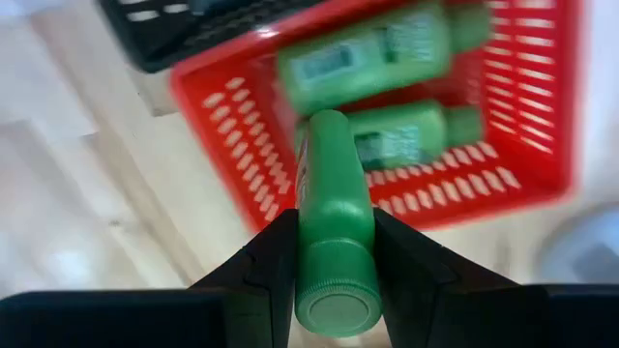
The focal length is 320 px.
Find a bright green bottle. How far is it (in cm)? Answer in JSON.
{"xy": [332, 193], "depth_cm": 9.4}
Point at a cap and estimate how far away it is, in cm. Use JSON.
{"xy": [337, 309], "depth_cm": 8.1}
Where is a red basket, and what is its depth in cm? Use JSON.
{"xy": [542, 184], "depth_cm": 14.8}
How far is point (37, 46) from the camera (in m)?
0.184
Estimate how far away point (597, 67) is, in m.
0.166
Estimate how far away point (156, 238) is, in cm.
25.7
